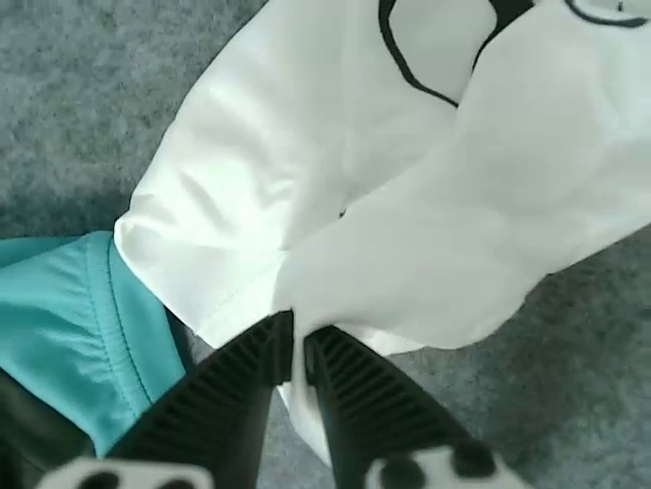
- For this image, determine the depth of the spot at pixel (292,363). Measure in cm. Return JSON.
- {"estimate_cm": 12.6}
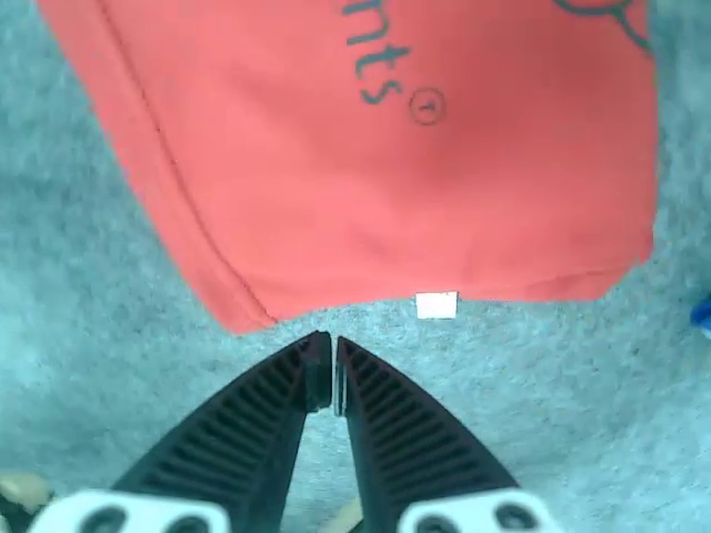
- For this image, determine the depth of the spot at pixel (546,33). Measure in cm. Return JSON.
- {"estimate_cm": 16.5}
